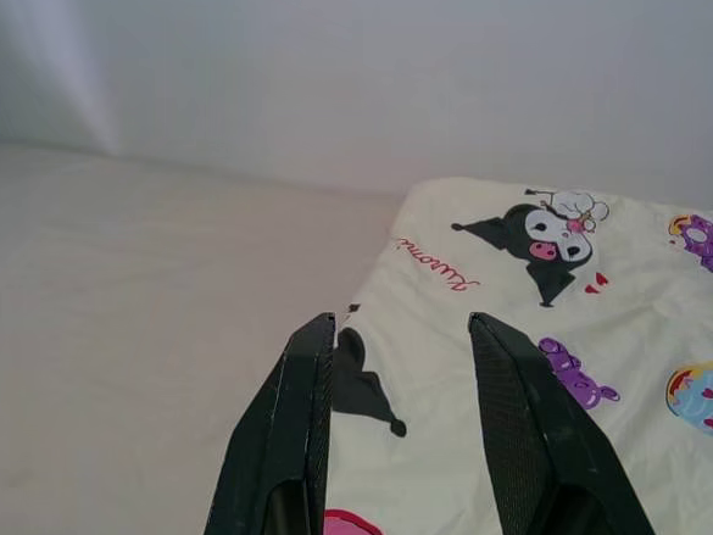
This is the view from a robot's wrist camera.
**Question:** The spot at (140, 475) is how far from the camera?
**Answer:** It's roughly 527 millimetres from the lens.

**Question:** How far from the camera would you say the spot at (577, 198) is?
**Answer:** Looks like 813 millimetres.

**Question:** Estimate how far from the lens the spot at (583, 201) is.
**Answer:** The spot at (583, 201) sits about 806 millimetres away.

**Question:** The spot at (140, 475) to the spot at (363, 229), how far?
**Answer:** 542 millimetres or so.

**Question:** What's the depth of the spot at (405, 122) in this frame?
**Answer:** Around 926 millimetres.

